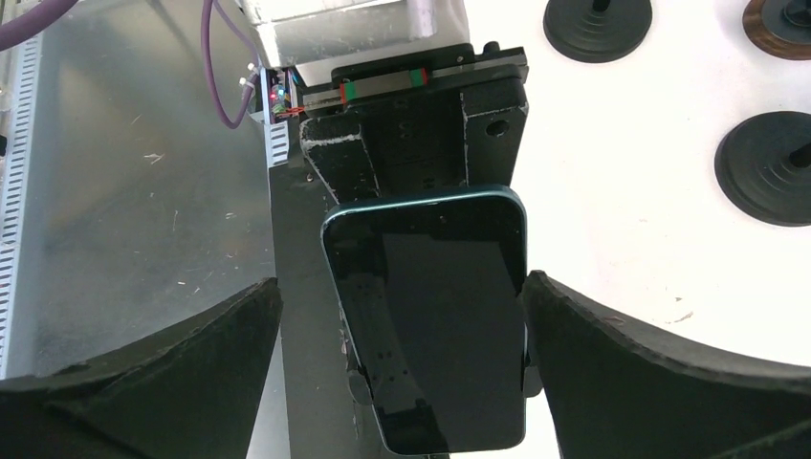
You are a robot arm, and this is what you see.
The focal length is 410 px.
Am I, at my fingertips, closer than 30 cm to the phone stand @ <595, 29>? Return a boolean.
false

gap between jaw tips and the glossy phone?
1.7 cm

